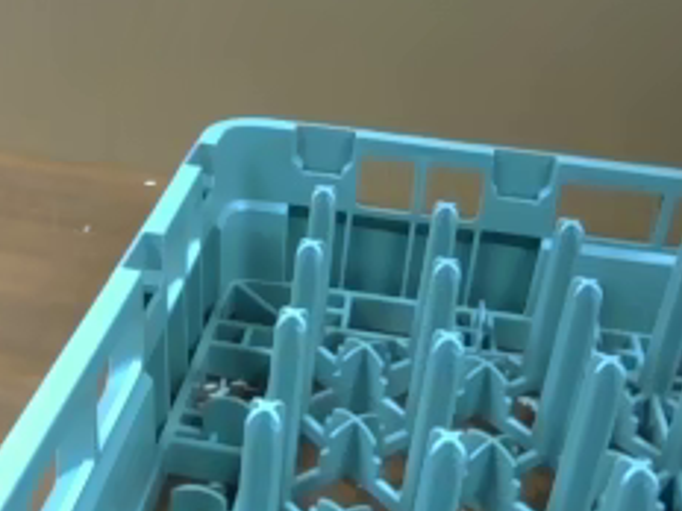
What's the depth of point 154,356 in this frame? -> Estimated at 35.3 cm.
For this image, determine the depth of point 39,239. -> Point 39,239 sits about 54.6 cm away.
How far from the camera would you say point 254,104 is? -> Point 254,104 sits about 61.4 cm away.
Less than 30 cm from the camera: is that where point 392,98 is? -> no
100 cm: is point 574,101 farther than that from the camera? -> no
